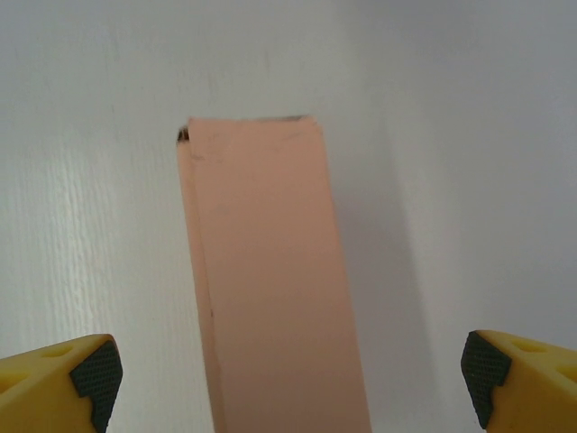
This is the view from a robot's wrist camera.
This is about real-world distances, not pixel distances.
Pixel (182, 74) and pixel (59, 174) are 91 millimeters apart.
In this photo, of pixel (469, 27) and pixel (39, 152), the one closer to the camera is pixel (39, 152).
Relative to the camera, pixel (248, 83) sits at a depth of 216 millimeters.
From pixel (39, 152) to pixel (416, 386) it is 253 millimeters.
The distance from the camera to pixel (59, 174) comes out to 196 millimeters.
